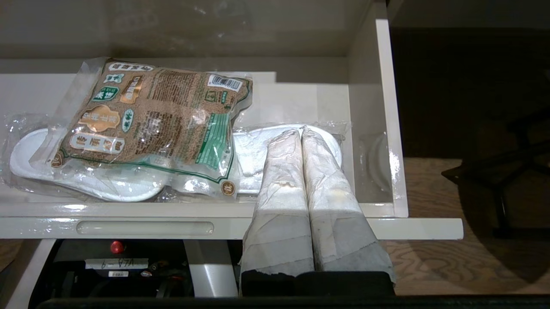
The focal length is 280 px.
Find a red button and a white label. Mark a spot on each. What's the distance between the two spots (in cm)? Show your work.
Red button: pixel (117, 247), depth ≈ 56.3 cm
White label: pixel (230, 84), depth ≈ 44.5 cm
Offset across the image ≈ 39.3 cm
Depth offset = 56.3 - 44.5 = 11.8 cm
Straight-line distance = sqrt(offset across the image^2 + depth offset^2) = sqrt(39.3^2 + 11.8^2) = 41.0 cm
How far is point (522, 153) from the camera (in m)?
0.61
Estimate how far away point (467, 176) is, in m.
0.84
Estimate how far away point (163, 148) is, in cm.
40.2
